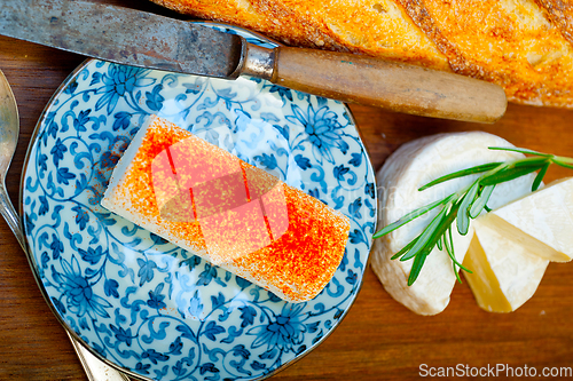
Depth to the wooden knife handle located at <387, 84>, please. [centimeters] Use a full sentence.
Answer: From the lens, the wooden knife handle located at <387, 84> is about 21.2 cm away.
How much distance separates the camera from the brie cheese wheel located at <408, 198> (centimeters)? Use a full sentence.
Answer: The brie cheese wheel located at <408, 198> has a depth from the camera of 21.9 cm.
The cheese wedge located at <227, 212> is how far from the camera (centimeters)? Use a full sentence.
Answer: From where the picture was taken, the cheese wedge located at <227, 212> is about 19.4 cm away.
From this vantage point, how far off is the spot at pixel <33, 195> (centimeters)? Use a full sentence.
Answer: The camera is separated from the spot at pixel <33, 195> by 19.4 cm.
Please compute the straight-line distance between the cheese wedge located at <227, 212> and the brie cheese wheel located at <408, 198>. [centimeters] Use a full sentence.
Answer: The cheese wedge located at <227, 212> and the brie cheese wheel located at <408, 198> are 8.7 cm apart.
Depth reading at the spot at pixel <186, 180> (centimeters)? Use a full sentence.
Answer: The range from the camera to the spot at pixel <186, 180> is 19.1 cm.
